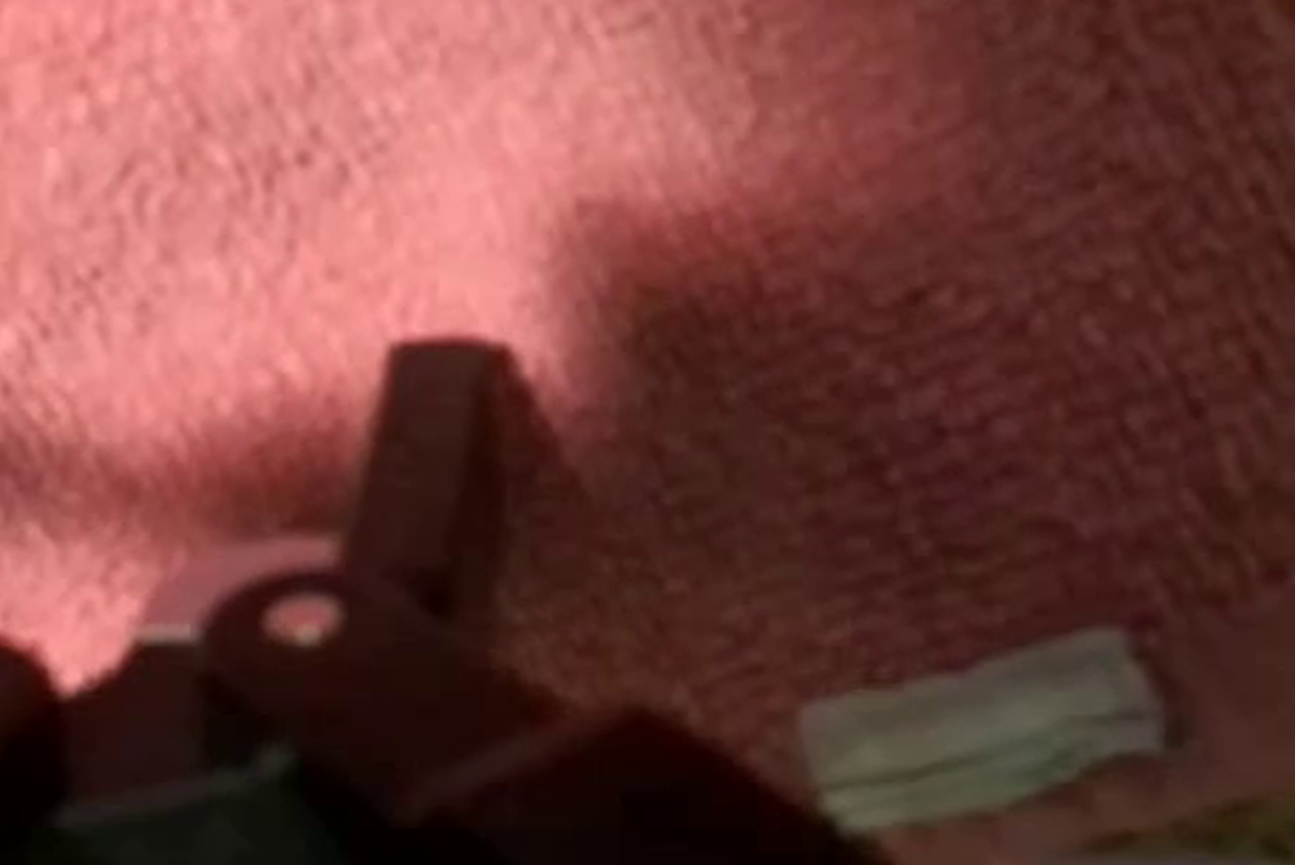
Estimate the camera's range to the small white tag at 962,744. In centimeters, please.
15.3 centimeters
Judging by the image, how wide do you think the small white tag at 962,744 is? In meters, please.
0.011 meters
